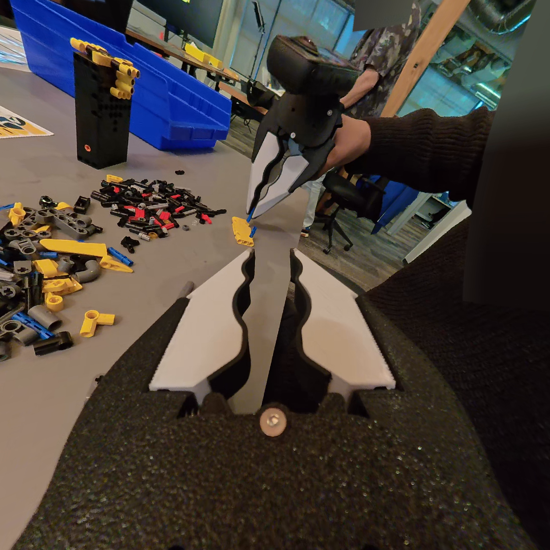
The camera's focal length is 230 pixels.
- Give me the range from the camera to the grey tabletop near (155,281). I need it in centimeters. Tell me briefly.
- From the lens, the grey tabletop near (155,281) is about 19.8 centimeters away.
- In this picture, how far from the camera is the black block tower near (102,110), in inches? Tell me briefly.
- Measured from the camera, the black block tower near (102,110) is 9.7 inches away.
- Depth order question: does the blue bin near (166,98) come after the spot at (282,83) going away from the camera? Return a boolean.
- true
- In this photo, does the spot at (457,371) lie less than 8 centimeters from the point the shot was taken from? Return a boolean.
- false
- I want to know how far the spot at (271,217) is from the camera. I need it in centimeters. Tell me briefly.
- The spot at (271,217) appears at a camera distance of 40.6 centimeters.
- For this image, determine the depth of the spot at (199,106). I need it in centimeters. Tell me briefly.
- The distance between the lens and the spot at (199,106) is 52.0 centimeters.
